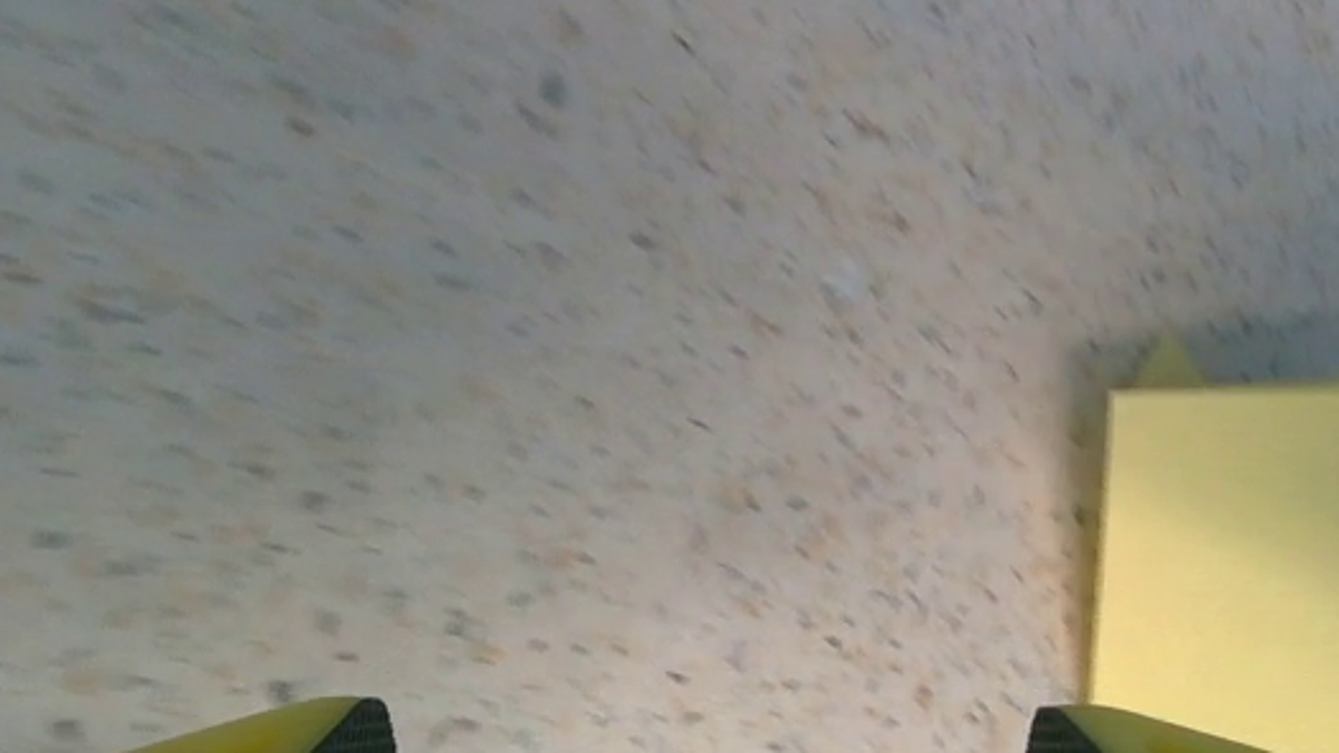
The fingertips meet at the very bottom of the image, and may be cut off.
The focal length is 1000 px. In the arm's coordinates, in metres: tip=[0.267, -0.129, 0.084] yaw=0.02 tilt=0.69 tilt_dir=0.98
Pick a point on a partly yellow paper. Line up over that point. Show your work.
Partly yellow paper: pixel (1289, 537)
Going straight down, the gripper lands at: (515, 625)
Gap right in the image ≈ 0.148 m
Gap up in the image ≈ 0.012 m
Image right, in the arm's axes = (cos(yaw), sin(yaw)) = (cos(0.02), sin(0.02)) = (1.000, 0.020)
Image up, in the arm's axes = (-sin(yaw), cos(yaw)) = (-0.020, 1.000)
Move = gap right × image right + gap up × image up = 0.148 × (1.000, 0.020) + 0.012 × (-0.020, 1.000) = (0.148, 0.015) m
Goal = tip + move = (0.267, -0.129) + (0.148, 0.015) = (0.415, -0.114) m
Length of the move = √(0.148² + 0.015²) = 0.149 m
Lined up before the move (within 0.02 m)? 0.149 ≥ 0.02, so no
